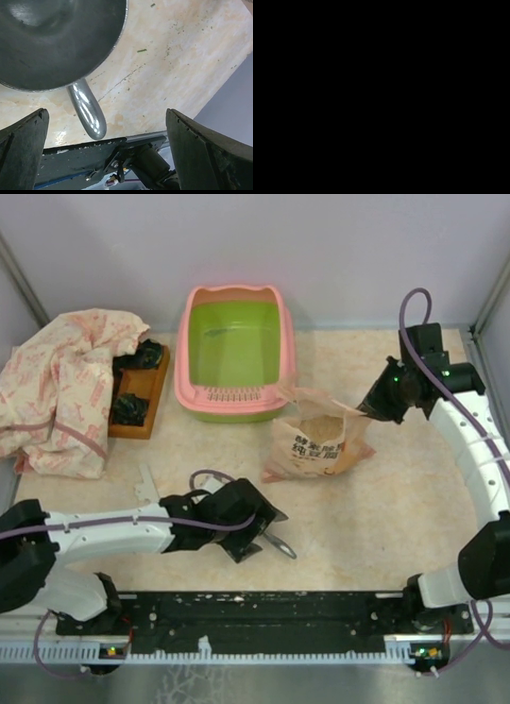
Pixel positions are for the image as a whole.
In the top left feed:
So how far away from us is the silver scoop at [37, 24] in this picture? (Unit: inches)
5.2 inches.
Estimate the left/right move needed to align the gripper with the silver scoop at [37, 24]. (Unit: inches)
Left by 1.7 inches.
